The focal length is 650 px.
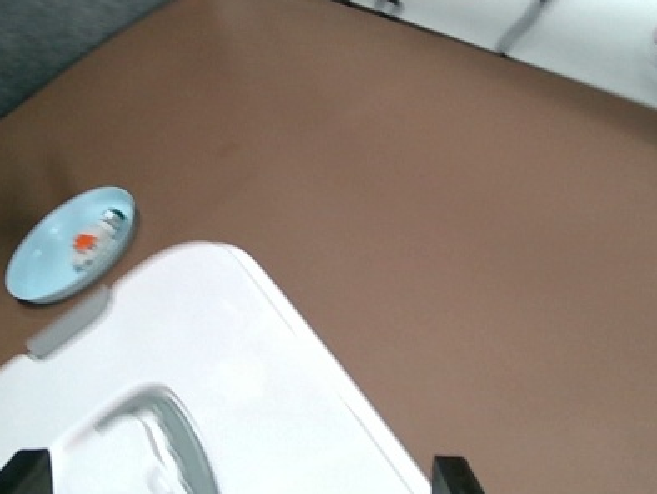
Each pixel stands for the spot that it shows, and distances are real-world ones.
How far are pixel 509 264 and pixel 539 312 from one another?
5.4cm

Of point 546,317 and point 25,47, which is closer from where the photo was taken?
point 546,317

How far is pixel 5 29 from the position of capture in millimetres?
1261

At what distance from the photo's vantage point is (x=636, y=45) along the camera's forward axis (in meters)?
0.629

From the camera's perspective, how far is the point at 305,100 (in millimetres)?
816

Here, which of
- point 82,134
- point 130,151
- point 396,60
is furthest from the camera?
point 82,134

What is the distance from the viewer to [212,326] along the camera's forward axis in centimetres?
35.5

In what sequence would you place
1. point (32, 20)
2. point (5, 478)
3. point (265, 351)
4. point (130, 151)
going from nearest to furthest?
point (5, 478) < point (265, 351) < point (130, 151) < point (32, 20)

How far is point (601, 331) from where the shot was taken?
0.440m

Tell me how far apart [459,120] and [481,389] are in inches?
12.30

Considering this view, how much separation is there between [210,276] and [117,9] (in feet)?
3.777

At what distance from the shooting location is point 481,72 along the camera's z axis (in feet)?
2.306

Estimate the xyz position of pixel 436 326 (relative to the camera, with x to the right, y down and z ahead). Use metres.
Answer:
(0.081, 0.060, 0.496)

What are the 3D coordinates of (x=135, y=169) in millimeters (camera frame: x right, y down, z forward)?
(-269, -108, 883)

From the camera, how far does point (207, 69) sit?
101.7cm

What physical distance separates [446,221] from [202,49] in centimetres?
68.5

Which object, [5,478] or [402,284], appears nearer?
[5,478]

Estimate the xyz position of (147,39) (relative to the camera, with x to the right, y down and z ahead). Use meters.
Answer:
(-0.358, -0.410, 1.245)

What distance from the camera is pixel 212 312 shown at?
36.3cm

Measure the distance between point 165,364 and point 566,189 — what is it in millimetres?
357

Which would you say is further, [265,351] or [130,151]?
[130,151]

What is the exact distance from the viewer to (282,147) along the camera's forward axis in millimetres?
762

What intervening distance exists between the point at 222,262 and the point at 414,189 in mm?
273
